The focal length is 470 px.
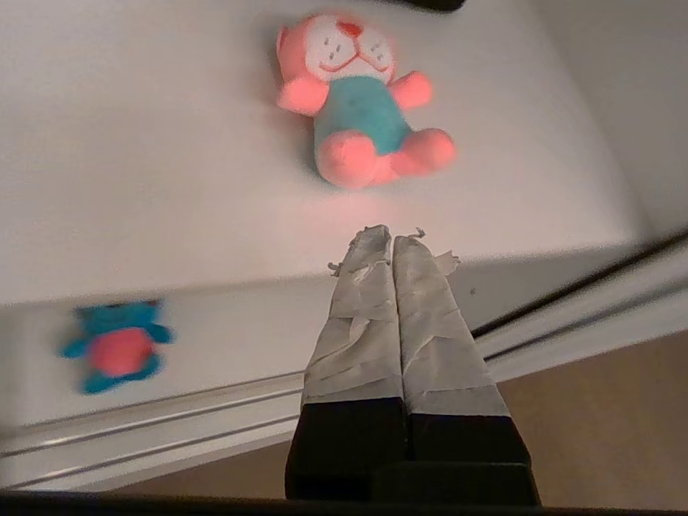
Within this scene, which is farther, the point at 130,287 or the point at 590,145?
the point at 590,145

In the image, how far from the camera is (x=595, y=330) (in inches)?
27.21

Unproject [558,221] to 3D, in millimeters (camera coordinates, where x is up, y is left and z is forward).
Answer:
(45, -261, 568)

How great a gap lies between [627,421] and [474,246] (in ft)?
3.31

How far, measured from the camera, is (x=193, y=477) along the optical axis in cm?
69.0

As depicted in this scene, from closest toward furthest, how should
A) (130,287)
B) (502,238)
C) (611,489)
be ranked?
(130,287)
(502,238)
(611,489)

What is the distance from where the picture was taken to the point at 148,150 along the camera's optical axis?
0.40 metres

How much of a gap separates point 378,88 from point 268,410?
1.789ft

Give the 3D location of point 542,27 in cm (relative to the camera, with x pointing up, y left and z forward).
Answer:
(37.5, -32.2, 75.9)

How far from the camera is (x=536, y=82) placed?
708 millimetres

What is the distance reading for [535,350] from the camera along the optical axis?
765mm

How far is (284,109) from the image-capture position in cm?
48.5

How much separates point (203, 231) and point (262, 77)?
209mm

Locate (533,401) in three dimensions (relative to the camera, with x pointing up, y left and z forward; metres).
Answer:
(-0.339, -0.446, 1.089)

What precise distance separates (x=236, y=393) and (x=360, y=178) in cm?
48.6

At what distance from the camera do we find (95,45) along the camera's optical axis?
1.412 feet

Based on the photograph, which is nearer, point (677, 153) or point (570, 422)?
point (677, 153)

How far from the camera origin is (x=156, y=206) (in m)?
0.37

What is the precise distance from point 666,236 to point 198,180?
0.58 metres

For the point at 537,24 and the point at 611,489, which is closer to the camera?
the point at 537,24

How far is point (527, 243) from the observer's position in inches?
20.72

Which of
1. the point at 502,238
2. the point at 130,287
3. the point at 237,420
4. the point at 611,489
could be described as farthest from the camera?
the point at 611,489

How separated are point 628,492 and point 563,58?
3.226 ft
